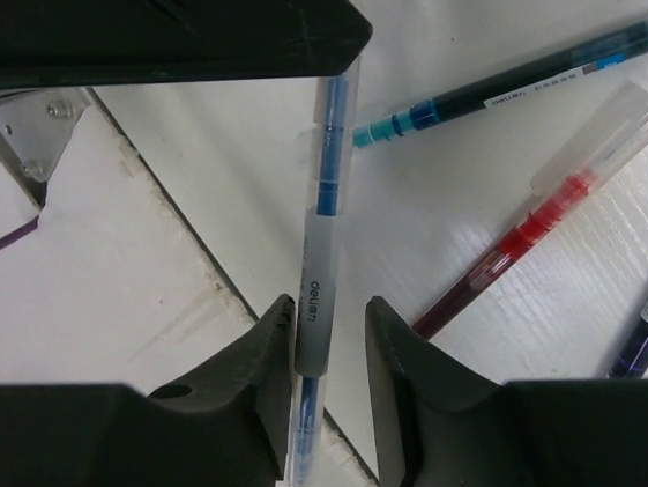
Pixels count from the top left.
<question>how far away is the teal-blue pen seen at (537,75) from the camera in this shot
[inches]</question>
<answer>5.4 inches.</answer>
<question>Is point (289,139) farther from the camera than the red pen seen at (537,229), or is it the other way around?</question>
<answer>Point (289,139).</answer>
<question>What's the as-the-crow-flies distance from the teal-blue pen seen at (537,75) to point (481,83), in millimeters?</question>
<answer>18 millimeters.</answer>
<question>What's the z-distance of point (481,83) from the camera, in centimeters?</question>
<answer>14.7 centimeters.</answer>
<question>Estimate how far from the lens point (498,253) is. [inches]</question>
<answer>6.4 inches.</answer>
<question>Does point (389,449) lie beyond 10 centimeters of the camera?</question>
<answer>No.</answer>
